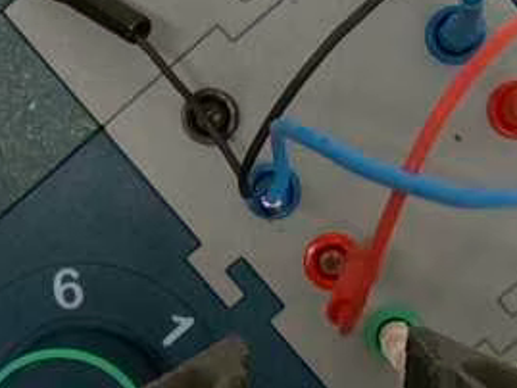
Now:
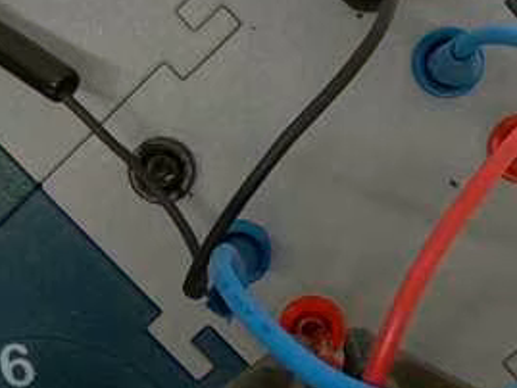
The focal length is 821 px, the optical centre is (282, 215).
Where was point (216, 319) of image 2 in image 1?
[249, 248]
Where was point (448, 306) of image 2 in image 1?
[452, 247]
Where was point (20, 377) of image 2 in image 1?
[70, 300]
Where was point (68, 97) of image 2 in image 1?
[142, 39]
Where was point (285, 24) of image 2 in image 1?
out of view
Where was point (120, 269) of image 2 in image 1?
[167, 204]
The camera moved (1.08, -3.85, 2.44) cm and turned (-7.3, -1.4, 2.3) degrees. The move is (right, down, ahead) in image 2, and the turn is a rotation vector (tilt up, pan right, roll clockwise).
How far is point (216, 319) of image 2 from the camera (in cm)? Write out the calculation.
In image 1: (249, 248)
Lens distortion: small
Corrected for the turn = (249, 248) rotated by (7.3, 1.4, -2.3) degrees = (268, 144)
Disparity in y = 144 − 319 = -175 px
Pixels from centre = 144 − 215 = -71 px
Depth = (focal length × move down − pixels from centre × move ahead) / disparity = (821 × (-3.85) − (-71) × 2.44) / (-175) = (-3160.85 − (-173.24)) / (-175) = -2987.61 / (-175) = 17.1 cm
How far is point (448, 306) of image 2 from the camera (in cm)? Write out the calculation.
In image 1: (452, 247)
Lens distortion: small
Corrected for the turn = (452, 247) rotated by (7.3, 1.4, -2.3) degrees = (473, 135)
Disparity in y = 135 − 306 = -171 px
Pixels from centre = 135 − 215 = -80 px
Depth = (focal length × move down − pixels from centre × move ahead) / disparity = (821 × (-3.85) − (-80) × 2.44) / (-171) = (-3160.85 − (-195.2)) / (-171) = -2965.65 / (-171) = 17.3 cm
